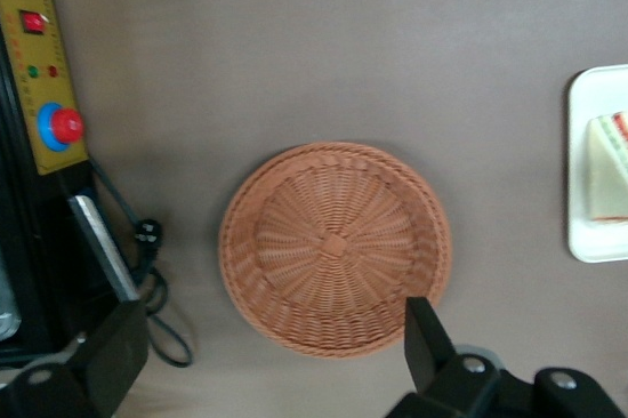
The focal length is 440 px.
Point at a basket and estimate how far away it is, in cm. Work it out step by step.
Location: (336, 231)
Edge pixels: (252, 325), (414, 172)
Apparent size = √((414 − 252)² + (325 − 172)²) = 223 px
Real size ≈ 29.2 cm
Distance from the camera = focal length × real size ÷ apparent size = 440 × 29.2 ÷ 223 = 57.6 cm
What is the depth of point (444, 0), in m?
0.552
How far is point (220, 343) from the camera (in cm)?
65.0
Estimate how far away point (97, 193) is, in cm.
60.4
